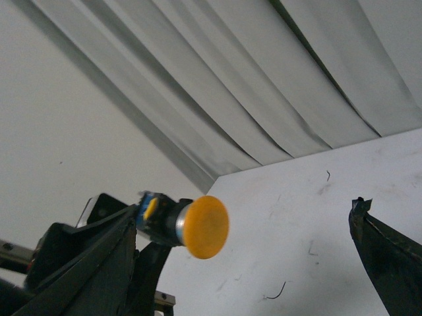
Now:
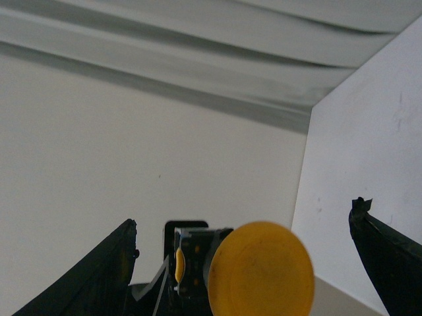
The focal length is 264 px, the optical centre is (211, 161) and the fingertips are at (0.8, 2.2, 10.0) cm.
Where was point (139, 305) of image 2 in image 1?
[69, 237]
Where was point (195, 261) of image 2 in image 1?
[161, 210]
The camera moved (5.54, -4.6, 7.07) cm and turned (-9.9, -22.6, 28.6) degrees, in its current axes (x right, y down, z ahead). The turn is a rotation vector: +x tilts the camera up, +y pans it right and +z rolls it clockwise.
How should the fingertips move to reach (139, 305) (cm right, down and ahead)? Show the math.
Match in image 1: (69, 237)
Lens distortion: small
With the camera's turn undone = (69, 237) rotated by (9.9, 22.6, -28.6) degrees = (219, 213)
Parallax in y = 213 - 305 = -92 px
Pixels from centre = 213 - 161 = 52 px
Depth = (focal length · move down - pixels from centre · move ahead) / parallax = (264 · (-4.6) - 52 · 7.07) / (-92) = (-1214.4 - 367.64) / (-92) = -1582.04 / (-92) = 17.2 cm
Right of the camera ≈ -4.8 cm
Down from the camera ≈ 9.5 cm
From the fingertips = (right, down, depth) - fingertips = (-4.8, 9.5, 17.2) - (0.8, 2.2, 10.0) = (-5.6, 7.3, 7.2) cm
Between the fingers? no
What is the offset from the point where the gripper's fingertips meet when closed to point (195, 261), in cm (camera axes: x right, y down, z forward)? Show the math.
Match in image 1: (161, 210)
Lens distortion: small
With the camera's turn undone = (161, 210) rotated by (9.9, 22.6, -28.6) degrees = (281, 158)
Parallax in y = 158 - 261 = -103 px
Pixels from centre = 158 - 161 = -3 px
Depth = (focal length · move down - pixels from centre · move ahead) / parallax = (264 · (-4.6) - (-3) · 7.07) / (-103) = (-1214.4 - (-21.21)) / (-103) = -1193.19 / (-103) = 11.6 cm
Right of the camera = (x - centre x) · depth / focal length = (195 - 211) · 11.6 / 264 = -0.7 cm
Down from the camera = (y - centre y) · depth / focal length = (261 - 161) · 11.6 / 264 = 4.4 cm
From the fingertips = (right, down, depth) - fingertips = (-0.7, 4.4, 11.6) - (0.8, 2.2, 10.0) = (-1.5, 2.2, 1.6) cm
Between the fingers? no
